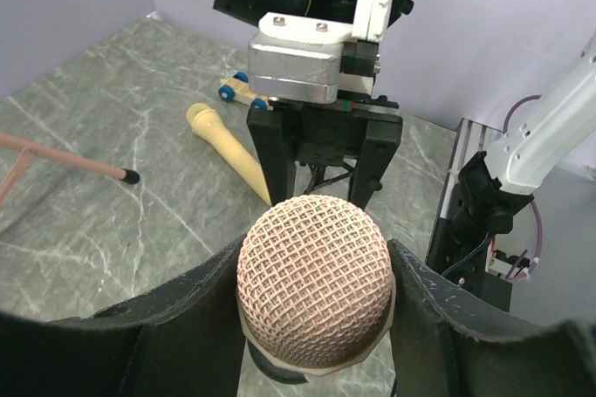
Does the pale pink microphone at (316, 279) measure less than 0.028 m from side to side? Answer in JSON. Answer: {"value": false}
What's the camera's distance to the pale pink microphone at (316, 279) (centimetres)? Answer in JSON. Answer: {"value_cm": 9.9}
